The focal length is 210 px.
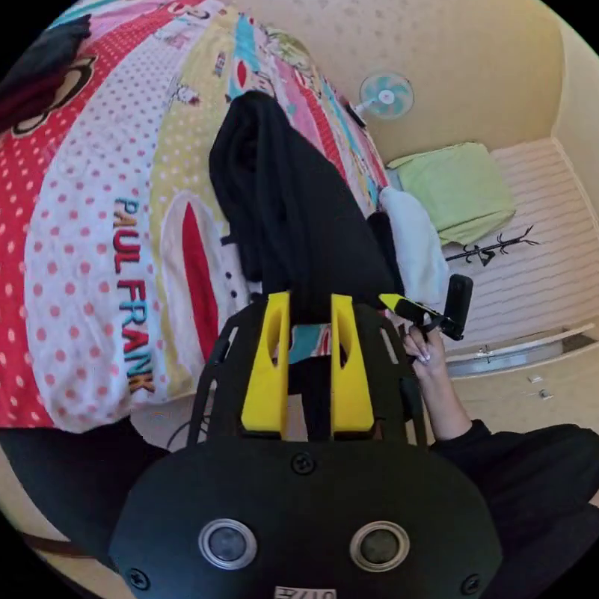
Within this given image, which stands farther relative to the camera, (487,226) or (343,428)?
(487,226)

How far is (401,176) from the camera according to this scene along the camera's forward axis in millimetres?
1650

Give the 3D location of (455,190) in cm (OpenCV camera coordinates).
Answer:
(135.7, -97.3, 139.6)

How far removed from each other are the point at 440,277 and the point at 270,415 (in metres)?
0.659

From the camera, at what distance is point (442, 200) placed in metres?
1.478

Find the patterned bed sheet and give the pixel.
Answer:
[86, 247]

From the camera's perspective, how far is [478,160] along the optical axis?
1220 millimetres

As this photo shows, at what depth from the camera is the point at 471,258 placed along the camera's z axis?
5.104 feet

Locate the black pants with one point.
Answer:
(288, 217)

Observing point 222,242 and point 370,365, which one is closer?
point 370,365

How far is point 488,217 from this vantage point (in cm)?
127.7

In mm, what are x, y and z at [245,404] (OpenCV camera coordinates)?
(-19, 36, 67)

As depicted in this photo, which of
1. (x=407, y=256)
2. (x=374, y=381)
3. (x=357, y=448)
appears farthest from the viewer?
(x=407, y=256)

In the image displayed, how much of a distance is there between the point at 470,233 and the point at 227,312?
209.7cm

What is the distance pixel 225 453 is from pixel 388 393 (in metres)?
0.058

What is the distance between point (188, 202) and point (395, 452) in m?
0.243

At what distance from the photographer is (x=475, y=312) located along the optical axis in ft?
5.130

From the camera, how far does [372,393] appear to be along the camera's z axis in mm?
69

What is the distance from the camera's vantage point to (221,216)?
0.213 meters
